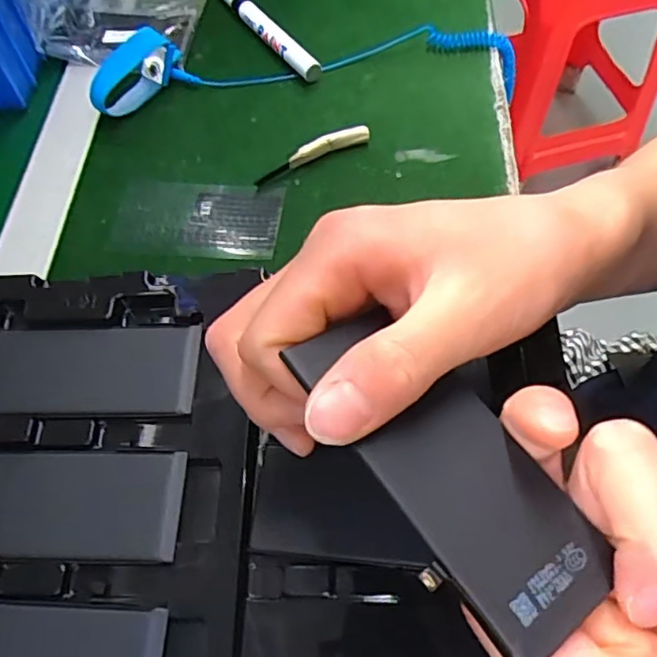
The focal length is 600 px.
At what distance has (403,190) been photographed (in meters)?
0.406

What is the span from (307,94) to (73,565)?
35.0cm

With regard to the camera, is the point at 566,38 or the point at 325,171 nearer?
the point at 325,171

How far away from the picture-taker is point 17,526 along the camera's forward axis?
24.2cm

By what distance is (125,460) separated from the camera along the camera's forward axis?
252mm

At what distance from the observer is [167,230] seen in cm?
38.7

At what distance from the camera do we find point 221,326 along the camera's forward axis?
0.196m

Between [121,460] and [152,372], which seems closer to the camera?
[121,460]

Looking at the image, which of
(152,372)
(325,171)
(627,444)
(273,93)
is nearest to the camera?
(627,444)

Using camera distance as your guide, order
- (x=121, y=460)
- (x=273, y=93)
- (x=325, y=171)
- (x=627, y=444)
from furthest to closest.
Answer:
(x=273, y=93) > (x=325, y=171) > (x=121, y=460) > (x=627, y=444)

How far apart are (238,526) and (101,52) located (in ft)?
1.296

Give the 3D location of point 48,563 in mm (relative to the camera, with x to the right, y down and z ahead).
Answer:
(-110, 92, 235)

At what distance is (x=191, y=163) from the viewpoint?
0.416m

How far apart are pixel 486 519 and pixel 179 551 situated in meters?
0.133

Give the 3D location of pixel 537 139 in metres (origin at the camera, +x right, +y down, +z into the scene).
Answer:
(0.418, -0.378, 1.194)

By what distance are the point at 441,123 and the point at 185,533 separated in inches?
12.76

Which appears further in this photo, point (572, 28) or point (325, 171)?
point (572, 28)

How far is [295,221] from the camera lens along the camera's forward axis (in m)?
0.389

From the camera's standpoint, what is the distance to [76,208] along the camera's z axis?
0.394m

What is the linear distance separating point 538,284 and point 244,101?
1.095 feet

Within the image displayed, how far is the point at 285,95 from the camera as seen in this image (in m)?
0.444

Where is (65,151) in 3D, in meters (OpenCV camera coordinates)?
(-0.186, -0.126, 0.423)

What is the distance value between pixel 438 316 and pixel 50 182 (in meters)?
0.343
